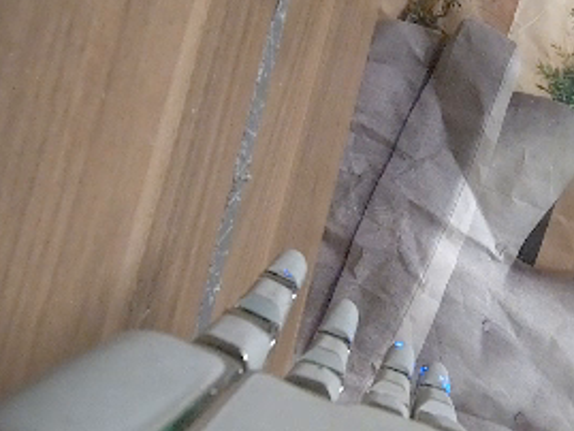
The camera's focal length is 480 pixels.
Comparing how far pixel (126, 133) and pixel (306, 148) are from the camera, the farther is pixel (306, 148).
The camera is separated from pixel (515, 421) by 458 mm.
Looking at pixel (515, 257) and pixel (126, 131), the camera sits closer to pixel (126, 131).
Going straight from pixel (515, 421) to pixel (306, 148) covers 344 mm.
